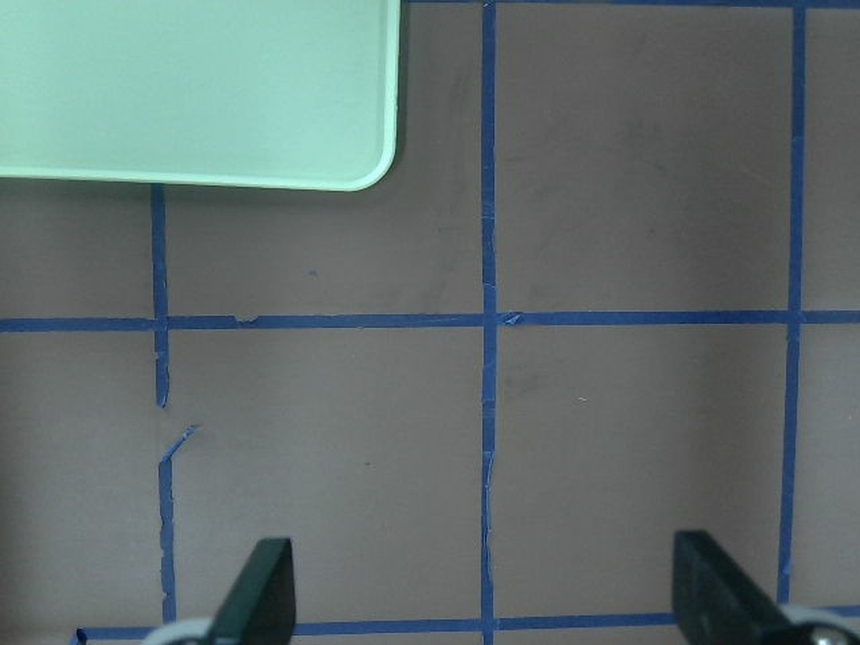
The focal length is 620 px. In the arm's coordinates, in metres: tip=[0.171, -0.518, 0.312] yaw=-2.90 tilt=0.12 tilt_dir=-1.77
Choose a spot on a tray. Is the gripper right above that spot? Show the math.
Tray: at (249, 93)
Spot straight below the gripper: (433, 401)
Offset right in the image ≈ -0.128 m
Offset up in the image ≈ 0.229 m
Image right, in the arm's axes = (cos(yaw), sin(yaw)) = (cos(-2.90), sin(-2.90)) = (-0.971, -0.239)
Image up, in the arm's axes = (-sin(yaw), cos(yaw)) = (0.239, -0.971)
Move = offset right × image right + offset up × image up = -0.128 × (-0.971, -0.239) + 0.229 × (0.239, -0.971) = (0.179, -0.192) m
Goal = tip + move = (0.171, -0.518) + (0.179, -0.192) = (0.350, -0.710) m
Distance to move = √(0.179² + (-0.192)²) = 0.262 m
Lined up (within 0.02 m)? 0.262 ≥ 0.02, so no
